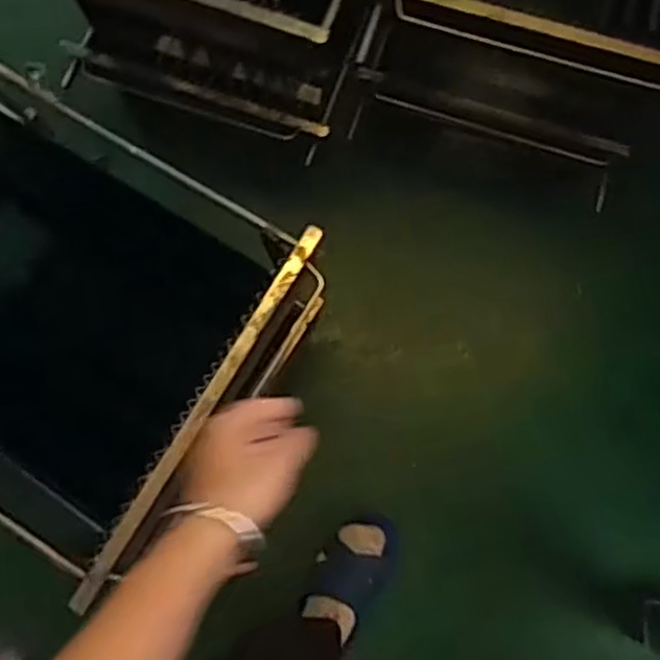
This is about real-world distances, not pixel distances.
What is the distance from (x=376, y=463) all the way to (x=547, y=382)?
1.045 ft

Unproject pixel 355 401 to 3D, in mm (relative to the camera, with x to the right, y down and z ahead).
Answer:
(47, 112, 1343)

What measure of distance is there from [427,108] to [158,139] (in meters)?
0.49

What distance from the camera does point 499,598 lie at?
1.29m

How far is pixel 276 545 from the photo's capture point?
50.02 inches

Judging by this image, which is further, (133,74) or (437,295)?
(437,295)

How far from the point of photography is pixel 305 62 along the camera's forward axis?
1.02m

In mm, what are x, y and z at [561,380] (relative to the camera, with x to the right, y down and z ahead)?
(371, 72, 1222)

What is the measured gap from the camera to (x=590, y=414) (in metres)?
1.21

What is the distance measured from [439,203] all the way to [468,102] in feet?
0.60

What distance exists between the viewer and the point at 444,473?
51.70 inches

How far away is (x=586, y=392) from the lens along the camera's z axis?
1.21 m

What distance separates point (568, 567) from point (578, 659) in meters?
0.13

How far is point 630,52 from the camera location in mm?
824

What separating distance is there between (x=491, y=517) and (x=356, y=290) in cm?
43.1

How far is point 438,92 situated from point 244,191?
40.3cm

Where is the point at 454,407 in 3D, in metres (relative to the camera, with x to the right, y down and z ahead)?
(0.212, 0.120, 1.303)

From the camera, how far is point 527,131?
1.13 m

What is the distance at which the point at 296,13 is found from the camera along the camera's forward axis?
0.82 metres
